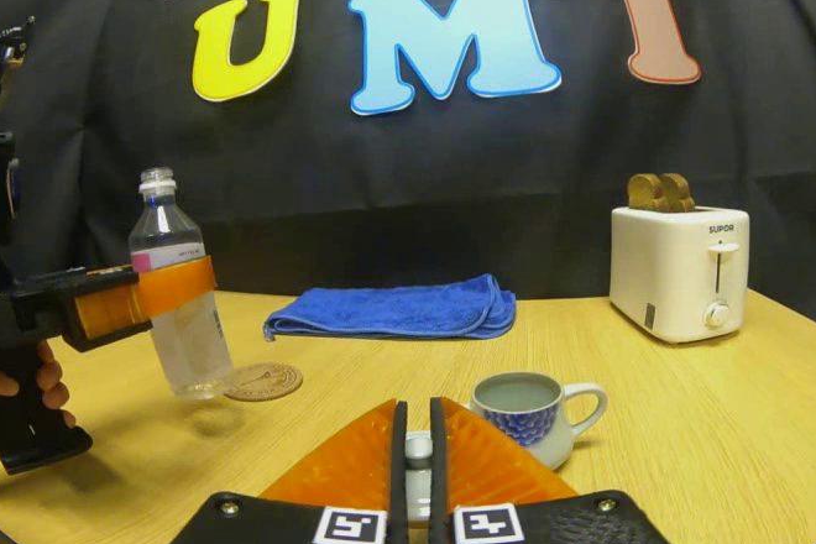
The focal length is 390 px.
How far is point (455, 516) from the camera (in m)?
0.065
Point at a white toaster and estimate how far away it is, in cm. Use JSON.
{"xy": [680, 270], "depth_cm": 34.9}
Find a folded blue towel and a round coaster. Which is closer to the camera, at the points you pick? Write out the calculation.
Folded blue towel: pixel (393, 309), depth ≈ 56.4 cm
Round coaster: pixel (261, 381), depth ≈ 36.2 cm
Compare the depths: 36.2 < 56.4
Closer: round coaster
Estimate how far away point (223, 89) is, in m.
0.687
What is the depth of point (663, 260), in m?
0.370
